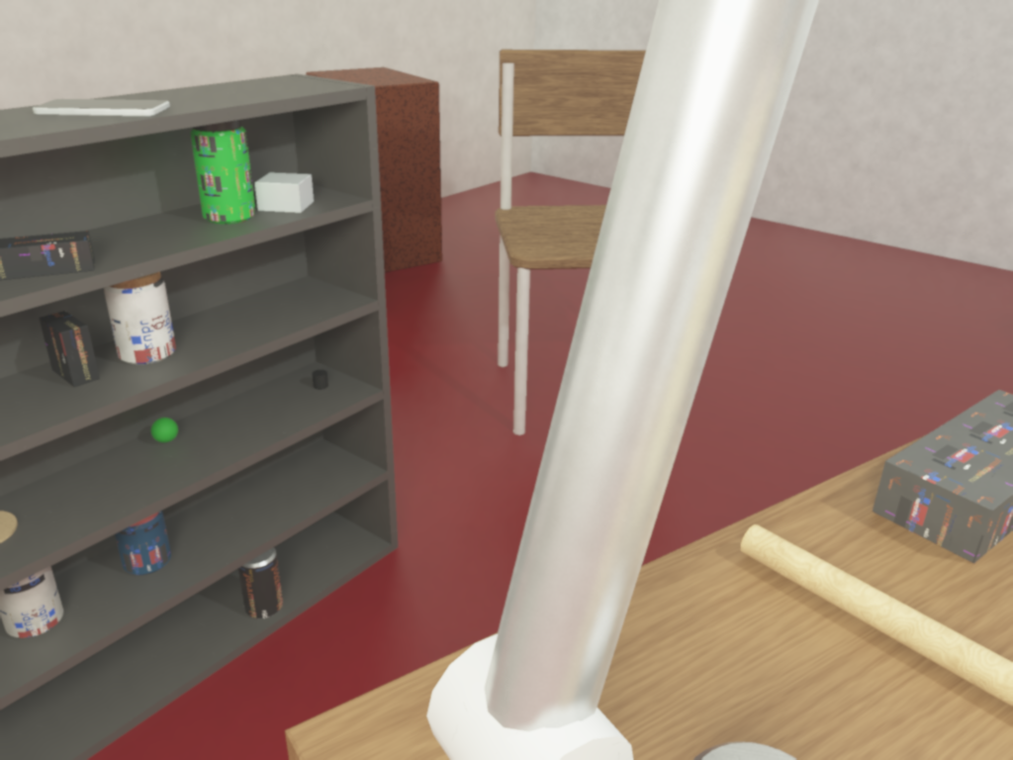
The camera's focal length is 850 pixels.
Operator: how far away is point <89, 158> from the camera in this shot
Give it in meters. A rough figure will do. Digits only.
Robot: 1.17
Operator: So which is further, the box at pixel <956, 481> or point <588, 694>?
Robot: box at pixel <956, 481>
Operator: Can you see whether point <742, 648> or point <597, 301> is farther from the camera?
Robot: point <742, 648>
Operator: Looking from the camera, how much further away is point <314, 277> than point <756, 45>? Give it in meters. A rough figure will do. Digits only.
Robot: 1.27
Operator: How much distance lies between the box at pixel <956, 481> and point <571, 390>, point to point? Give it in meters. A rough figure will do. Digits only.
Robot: 0.50
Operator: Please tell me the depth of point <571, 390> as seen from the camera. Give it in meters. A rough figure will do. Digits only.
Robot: 0.32
